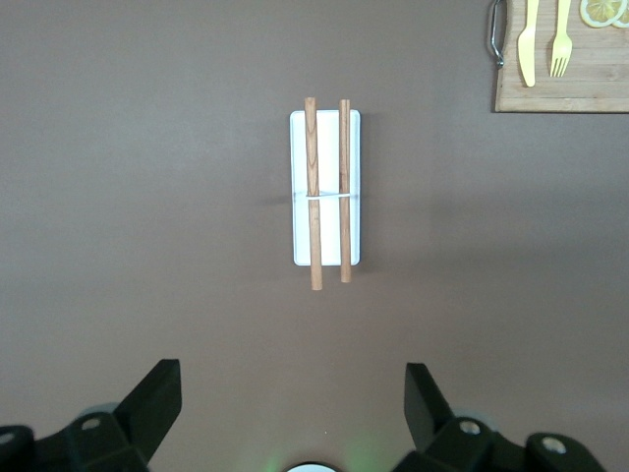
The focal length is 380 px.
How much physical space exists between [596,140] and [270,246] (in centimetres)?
53.3

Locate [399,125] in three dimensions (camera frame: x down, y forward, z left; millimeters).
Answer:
(-176, 584, -126)

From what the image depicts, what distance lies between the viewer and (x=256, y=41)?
565 millimetres

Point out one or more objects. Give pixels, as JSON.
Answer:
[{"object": "white tray", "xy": [325, 186]}]

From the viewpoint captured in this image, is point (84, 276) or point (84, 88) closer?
point (84, 88)

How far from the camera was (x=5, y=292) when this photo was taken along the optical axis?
0.649 m

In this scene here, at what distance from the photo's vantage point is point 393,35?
1.833 feet

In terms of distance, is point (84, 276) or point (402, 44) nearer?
point (402, 44)

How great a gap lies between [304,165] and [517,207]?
34.5cm

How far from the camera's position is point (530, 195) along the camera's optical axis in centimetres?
59.9

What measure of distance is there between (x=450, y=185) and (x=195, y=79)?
42.8 centimetres

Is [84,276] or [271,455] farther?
[271,455]

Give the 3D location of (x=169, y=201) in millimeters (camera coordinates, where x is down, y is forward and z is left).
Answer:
(-63, 614, 239)

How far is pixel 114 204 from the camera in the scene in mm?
617

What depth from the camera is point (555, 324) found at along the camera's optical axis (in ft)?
2.098

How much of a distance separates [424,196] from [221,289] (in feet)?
1.201

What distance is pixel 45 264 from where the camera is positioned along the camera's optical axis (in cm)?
63.8

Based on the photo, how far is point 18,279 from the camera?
64.4 centimetres
